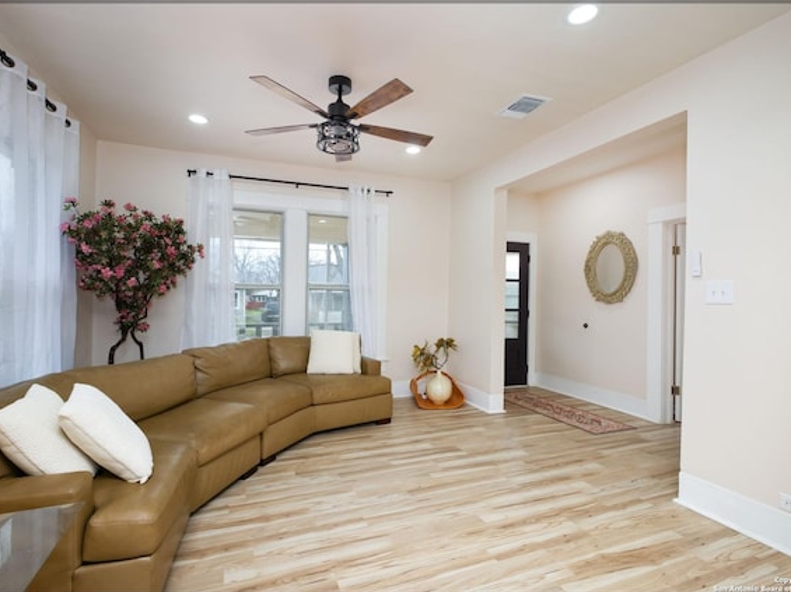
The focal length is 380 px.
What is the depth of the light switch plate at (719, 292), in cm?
227.0
